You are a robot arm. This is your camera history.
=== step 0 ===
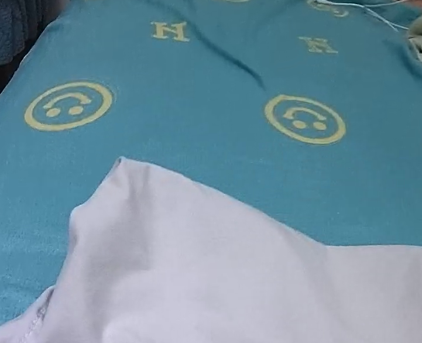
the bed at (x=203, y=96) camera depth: 39.1 centimetres
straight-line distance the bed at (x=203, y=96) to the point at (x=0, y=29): 66.9 centimetres
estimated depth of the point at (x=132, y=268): 17.1 centimetres
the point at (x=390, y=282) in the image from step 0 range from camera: 19.9 centimetres
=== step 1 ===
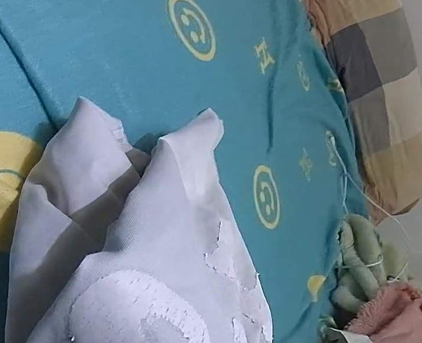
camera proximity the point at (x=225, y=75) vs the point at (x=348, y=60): the point at (x=225, y=75)
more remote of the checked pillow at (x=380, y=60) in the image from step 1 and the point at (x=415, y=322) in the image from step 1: the checked pillow at (x=380, y=60) in the image from step 1
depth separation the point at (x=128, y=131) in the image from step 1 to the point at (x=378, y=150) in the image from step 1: 80.6 centimetres
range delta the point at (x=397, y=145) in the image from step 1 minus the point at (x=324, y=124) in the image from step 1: 25.5 centimetres
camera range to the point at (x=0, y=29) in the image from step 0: 82.8 centimetres
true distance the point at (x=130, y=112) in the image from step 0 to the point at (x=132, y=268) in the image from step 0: 20.6 centimetres
